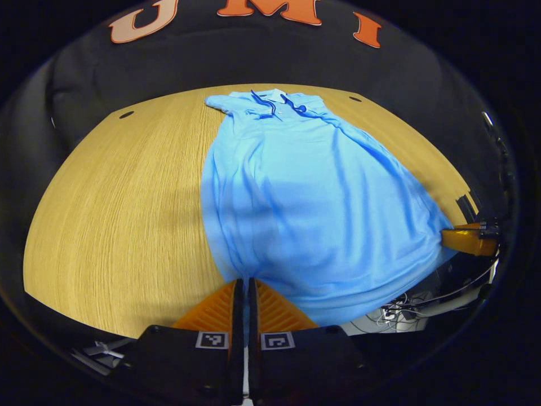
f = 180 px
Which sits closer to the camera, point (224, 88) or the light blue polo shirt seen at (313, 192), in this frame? Should be the light blue polo shirt seen at (313, 192).
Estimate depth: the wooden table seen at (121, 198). Somewhere near 0.193 meters.
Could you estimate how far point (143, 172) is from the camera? Roughly 0.227 meters.
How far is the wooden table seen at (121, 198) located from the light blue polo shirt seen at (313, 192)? Just about 0.265 meters.
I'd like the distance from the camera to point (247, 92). Roughly 0.499 meters.
